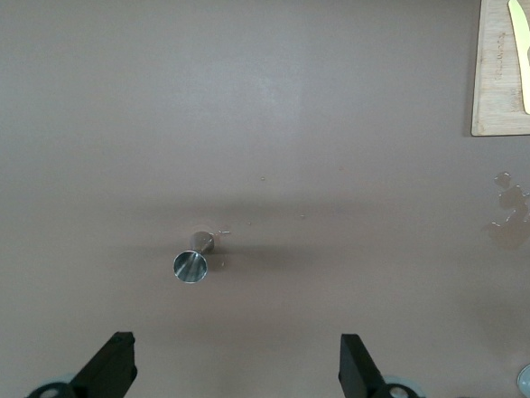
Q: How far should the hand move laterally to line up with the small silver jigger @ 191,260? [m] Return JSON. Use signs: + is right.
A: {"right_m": -0.095}
